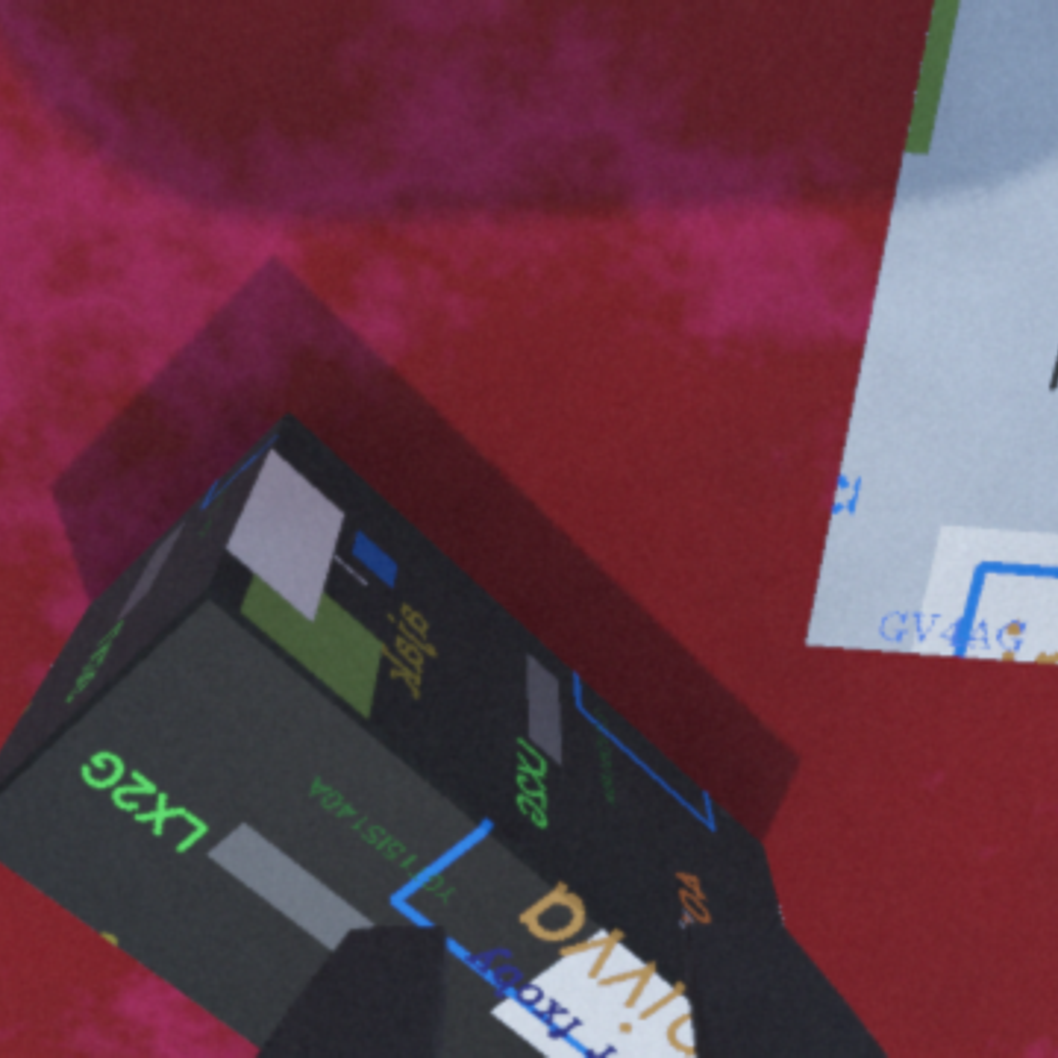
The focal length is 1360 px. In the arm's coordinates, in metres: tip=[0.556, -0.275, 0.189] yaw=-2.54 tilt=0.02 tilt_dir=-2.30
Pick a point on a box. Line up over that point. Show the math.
Box: at (357, 780)
Where the gripper would land: (545, 471)
Error right in the picture ≈ -0.021 m
Error up in the picture ≈ -0.013 m
Picture right, in the arm's axes = (cos(yaw), sin(yaw)) = (cos(-2.54), sin(-2.54)) = (-0.824, -0.566)
Picture up, in the arm's axes = (-sin(yaw), cos(yaw)) = (0.566, -0.824)
Move = error right × picture right + error up × picture up = -0.021 × (-0.824, -0.566) + (-0.013) × (0.566, -0.824) = (0.010, 0.023) m
New position = tip + move = (0.556, -0.275) + (0.010, 0.023) = (0.566, -0.252) m
Distance to move = √(0.010² + 0.023²) = 0.025 m
Lined up to begin with (within 0.02 m)? 0.025 ≥ 0.02, so no
